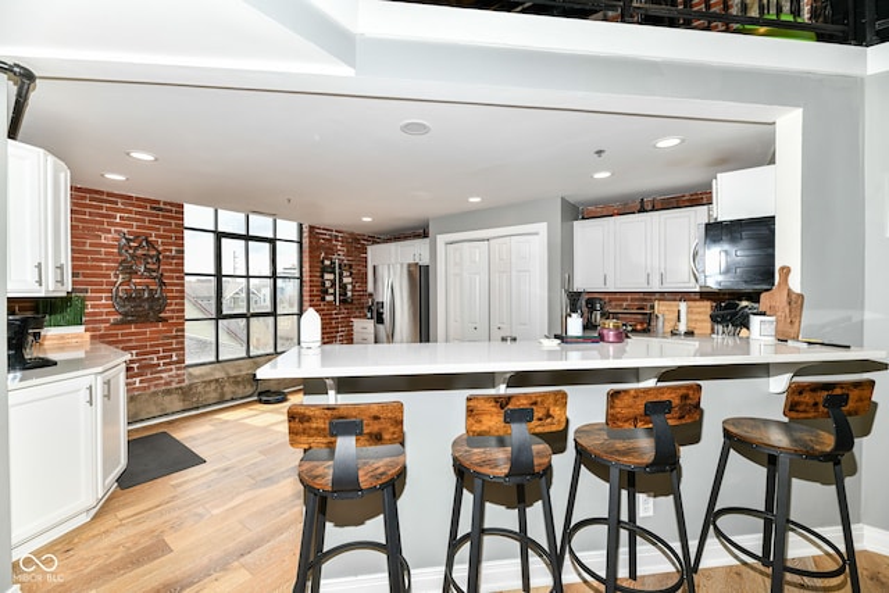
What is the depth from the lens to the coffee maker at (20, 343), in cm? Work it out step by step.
Opposite edges: (30, 316), (30, 369)
Real size across the view ≈ 30.3 cm
Size in pixels = 369 - 316 = 53 px
Focal length ≈ 390 px
Distance from the camera = focal length × real size / size in pixels = 390 × 30.3 / 53 = 223.0 cm
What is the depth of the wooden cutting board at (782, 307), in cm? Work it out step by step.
Opposite edges: (786, 265), (778, 339)
Real size across the view ≈ 38.1 cm
Size in pixels = √((786 - 778)² + (339 - 265)²) = 74 px
Distance from the camera = focal length × real size / size in pixels = 390 × 38.1 / 74 = 200.8 cm
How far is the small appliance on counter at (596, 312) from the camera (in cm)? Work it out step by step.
Opposite edges: (596, 296), (596, 329)
Real size across the view ≈ 34.9 cm
Size in pixels = 329 - 296 = 33 px
Distance from the camera = focal length × real size / size in pixels = 390 × 34.9 / 33 = 412.5 cm
